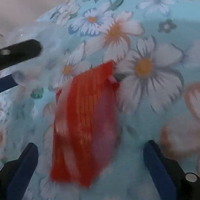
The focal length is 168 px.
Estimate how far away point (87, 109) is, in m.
0.130
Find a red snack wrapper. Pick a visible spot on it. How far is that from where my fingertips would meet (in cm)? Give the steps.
Where the fingertips would meet: at (91, 148), depth ~ 12.9 cm
Red snack wrapper: at (85, 124), depth ~ 12.8 cm
Ahead = object depth - fingertip depth = 12.8 - 12.9 = -0.1 cm
Right of the fingertips ~ -0.4 cm
Down from the fingertips ~ -2.0 cm
Total distance = sqrt(ahead**2 + right**2 + down**2) = sqrt((-0.1)**2 + (-0.4)**2 + (-2.0)**2) = 2.0 cm
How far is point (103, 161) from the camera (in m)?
0.126
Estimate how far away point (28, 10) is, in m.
0.971
